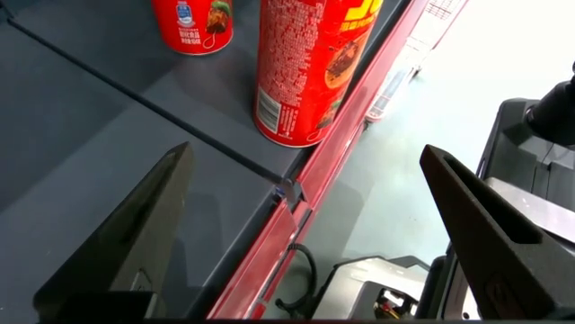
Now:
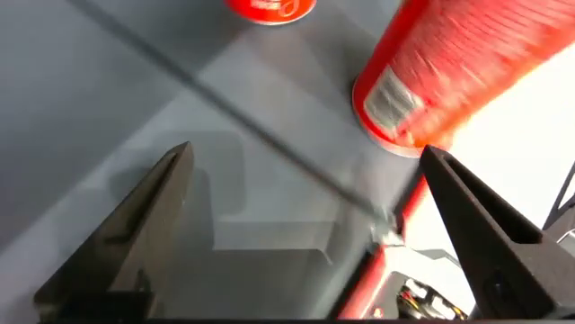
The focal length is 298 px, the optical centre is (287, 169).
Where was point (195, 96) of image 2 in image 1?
[140, 113]
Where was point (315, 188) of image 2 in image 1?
[231, 169]
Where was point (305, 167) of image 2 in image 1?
[223, 156]
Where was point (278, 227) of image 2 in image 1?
[203, 198]
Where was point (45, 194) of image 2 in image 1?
[22, 189]
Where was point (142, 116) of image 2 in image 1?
[99, 130]
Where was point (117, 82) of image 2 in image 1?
[79, 108]
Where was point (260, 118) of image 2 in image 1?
[190, 125]
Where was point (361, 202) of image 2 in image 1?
[266, 176]
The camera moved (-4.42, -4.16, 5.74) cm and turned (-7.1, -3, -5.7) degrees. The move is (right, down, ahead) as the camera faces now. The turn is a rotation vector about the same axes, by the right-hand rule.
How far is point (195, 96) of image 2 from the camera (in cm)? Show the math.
Match in image 1: (140, 113)
Lens distortion: small
With the camera's turn undone = (140, 113) rotated by (7.1, 3, 5.7) degrees = (162, 62)
Parallax in y = 62 - 96 = -34 px
Pixels from centre = 62 - 169 = -107 px
Depth = (focal length * move down - pixels from centre * move ahead) / parallax = (298 * (-4.16) - (-107) * 5.74) / (-34) = (-1239.68 - (-614.18)) / (-34) = -625.5 / (-34) = 18.4 cm
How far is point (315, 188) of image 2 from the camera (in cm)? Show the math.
Match in image 1: (231, 169)
Lens distortion: small
With the camera's turn undone = (231, 169) rotated by (7.1, 3, 5.7) degrees = (249, 127)
Parallax in x = 249 - 315 = -66 px
Pixels from centre = 249 - 287 = -38 px
Depth = (focal length * move right - pixels from centre * move ahead) / parallax = (298 * (-4.42) - (-38) * 5.74) / (-66) = (-1317.16 - (-218.12)) / (-66) = -1099.04 / (-66) = 16.7 cm
